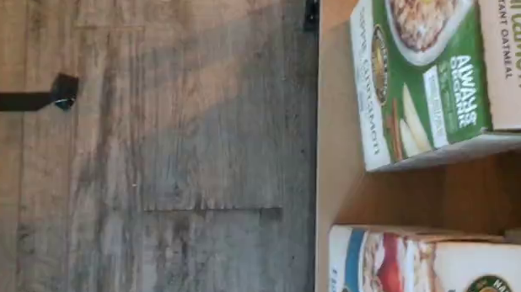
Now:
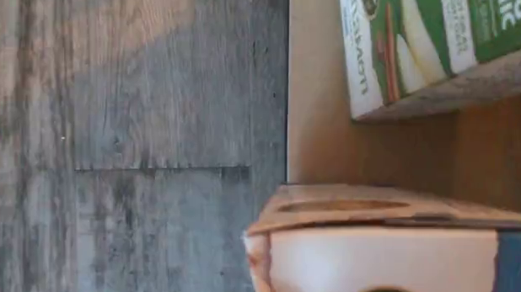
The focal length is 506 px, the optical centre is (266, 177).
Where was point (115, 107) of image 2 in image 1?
[175, 160]
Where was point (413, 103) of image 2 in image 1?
[411, 162]
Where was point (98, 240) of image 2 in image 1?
[159, 267]
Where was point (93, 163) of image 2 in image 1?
[157, 205]
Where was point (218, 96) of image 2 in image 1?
[257, 152]
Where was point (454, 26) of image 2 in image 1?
[435, 121]
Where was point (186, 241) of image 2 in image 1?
[230, 269]
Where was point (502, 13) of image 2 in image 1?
[459, 119]
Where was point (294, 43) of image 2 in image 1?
[322, 115]
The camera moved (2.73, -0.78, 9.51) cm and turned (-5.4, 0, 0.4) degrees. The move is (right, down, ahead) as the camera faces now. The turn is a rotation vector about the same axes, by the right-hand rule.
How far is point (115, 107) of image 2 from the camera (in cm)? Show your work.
Match in image 1: (175, 160)
Lens distortion: small
Corrected for the turn = (175, 160) rotated by (5.4, 0, -0.4) degrees = (174, 113)
Shift in x = 174 - 115 = 59 px
Pixels from centre = 174 - 266 = -92 px
Depth = (focal length · move right - pixels from centre · move ahead) / shift = (506 · 2.73 - (-92) · 9.51) / 59 = (1381.38 - (-874.92)) / 59 = 2256.3 / 59 = 38.2 cm
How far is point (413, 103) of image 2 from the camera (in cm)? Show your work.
Match in image 1: (411, 162)
Lens distortion: small
Corrected for the turn = (411, 162) rotated by (5.4, 0, -0.4) degrees = (412, 113)
Shift in y = 113 - 103 = 10 px
Pixels from centre = 113 - 177 = -64 px
Depth = (focal length · move down - pixels from centre · move ahead) / shift = (506 · (-0.78) - (-64) · 9.51) / 10 = (-394.68 - (-608.64)) / 10 = 213.96 / 10 = 21.4 cm
